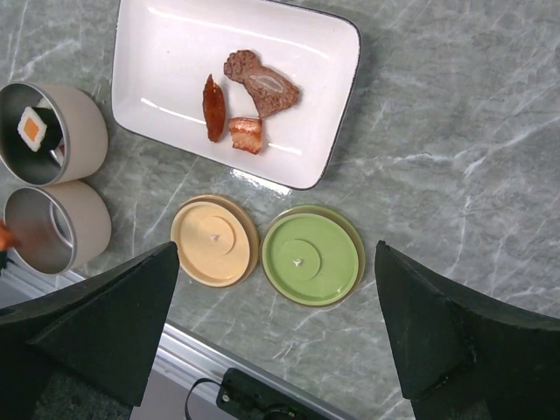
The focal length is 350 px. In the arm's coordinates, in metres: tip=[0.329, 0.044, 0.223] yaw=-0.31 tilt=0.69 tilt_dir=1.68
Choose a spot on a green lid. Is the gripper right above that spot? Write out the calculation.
Green lid: at (310, 254)
Where the gripper would land: (351, 175)
Error right in the picture ≈ -0.039 m
Error up in the picture ≈ -0.085 m
Picture right, in the arm's axes = (cos(yaw), sin(yaw)) = (cos(-0.31), sin(-0.31)) = (0.952, -0.305)
Picture up, in the arm's axes = (-sin(yaw), cos(yaw)) = (0.305, 0.952)
Move = error right × picture right + error up × picture up = -0.039 × (0.952, -0.305) + (-0.085) × (0.305, 0.952) = (-0.063, -0.069) m
New position = tip + move = (0.329, 0.044) + (-0.063, -0.069) = (0.266, -0.025) m
Distance to move = √((-0.063)² + (-0.069)²) = 0.093 m
Lined up (within 0.02 m)? 0.093 ≥ 0.02, so no
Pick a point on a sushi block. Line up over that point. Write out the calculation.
Sushi block: at (39, 130)
Where the gripper would land: (351, 175)
Error right in the picture ≈ -0.345 m
Error up in the picture ≈ 0.045 m
Picture right, in the arm's axes = (cos(yaw), sin(yaw)) = (cos(-0.31), sin(-0.31)) = (0.952, -0.305)
Picture up, in the arm's axes = (-sin(yaw), cos(yaw)) = (0.305, 0.952)
Move = error right × picture right + error up × picture up = -0.345 × (0.952, -0.305) + 0.045 × (0.305, 0.952) = (-0.315, 0.148) m
New position = tip + move = (0.329, 0.044) + (-0.315, 0.148) = (0.014, 0.192) m
Distance to move = √((-0.315)² + 0.148²) = 0.348 m
Lined up before the move (within 0.02 m)? 0.348 ≥ 0.02, so no
